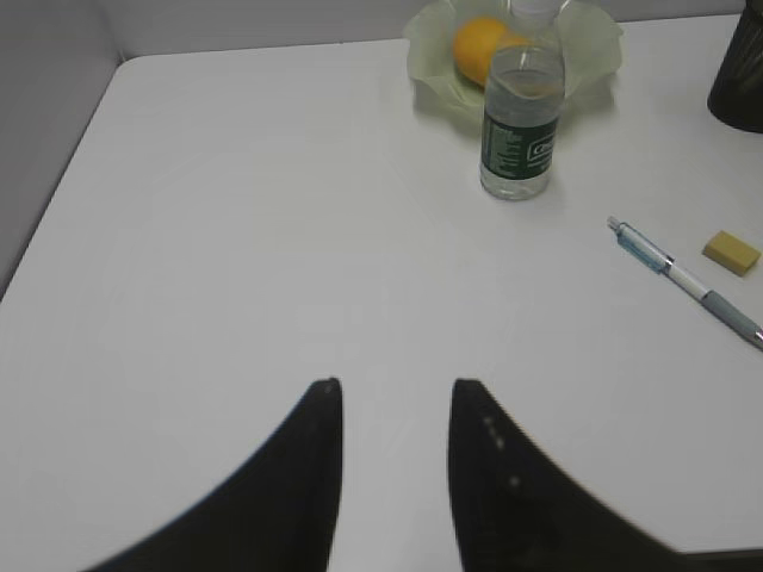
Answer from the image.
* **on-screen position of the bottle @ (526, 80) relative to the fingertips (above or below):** above
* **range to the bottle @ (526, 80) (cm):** 42.3
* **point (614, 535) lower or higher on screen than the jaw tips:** lower
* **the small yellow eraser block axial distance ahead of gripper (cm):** 31.4
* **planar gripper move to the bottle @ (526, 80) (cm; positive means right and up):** (9.9, 4.5)
